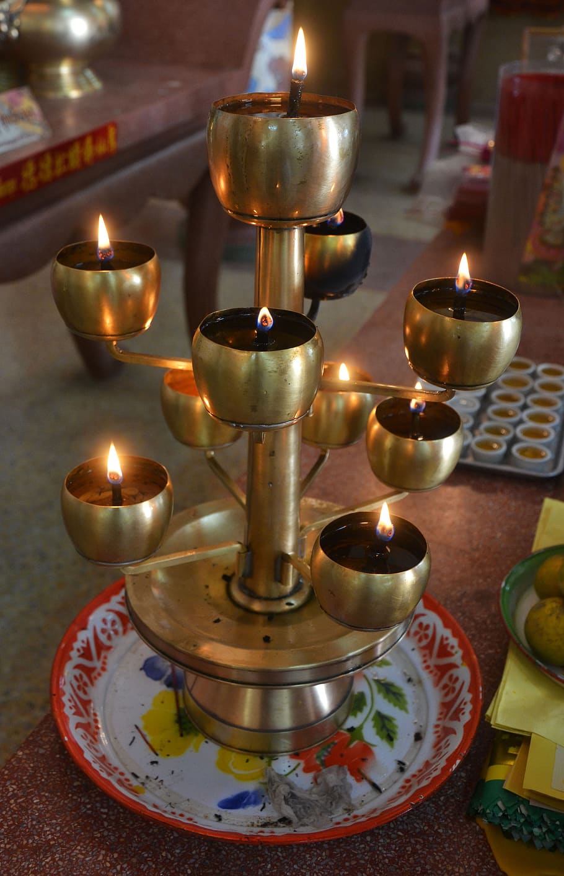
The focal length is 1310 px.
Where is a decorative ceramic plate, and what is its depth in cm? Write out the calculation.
Pixel: (230, 784)
Endpoints: (59, 728), (473, 735)
Span in the image = sqrt((473 - 59)^2 + (735 - 728)^2) = 414 px
Actual span ≈ 34.8 cm
Depth = focal length * actual span / span in the image = 1310 * 34.8 / 414 = 110.1 cm
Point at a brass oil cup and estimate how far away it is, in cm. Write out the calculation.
Pixel: (281, 156)
Endpoints: (208, 156), (357, 156)
Span in the image = 357 - 208 = 149 px
Actual span ≈ 9.7 cm
Depth = focal length * actual span / span in the image = 1310 * 9.7 / 149 = 85.3 cm
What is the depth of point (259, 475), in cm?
100.8
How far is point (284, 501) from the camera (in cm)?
101.8
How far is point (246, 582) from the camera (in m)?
1.066
